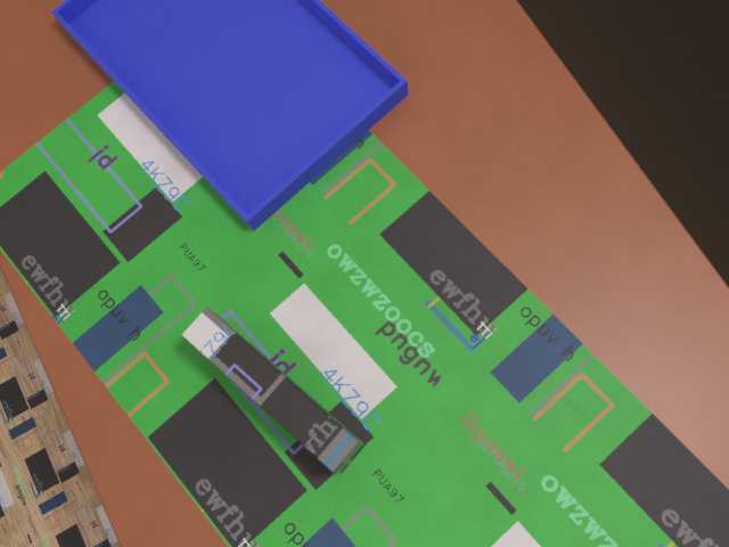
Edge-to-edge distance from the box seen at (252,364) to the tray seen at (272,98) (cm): 8
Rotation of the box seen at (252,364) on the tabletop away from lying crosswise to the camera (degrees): 41
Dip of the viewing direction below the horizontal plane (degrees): 74
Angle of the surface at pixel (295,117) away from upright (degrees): 90
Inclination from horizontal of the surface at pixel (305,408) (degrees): 0
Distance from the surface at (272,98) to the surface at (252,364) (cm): 25
